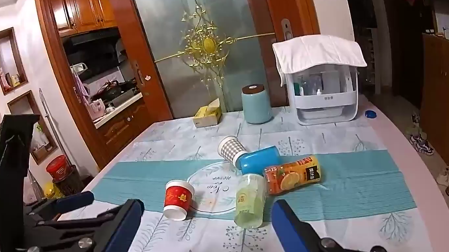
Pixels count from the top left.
Once the picture is rotated 180 degrees, which would have the smaller top-origin y pixel value, the red paper cup at pixel (178, 191) or the teal canister? The red paper cup.
Seen from behind a backlit sign showing this photo, does the blue cup at pixel (253, 162) appear to the right or left of the red paper cup at pixel (178, 191)? Left.
In this photo, which edge of the blue cup at pixel (253, 162) faces toward the red paper cup at pixel (178, 191): right or left? Left.
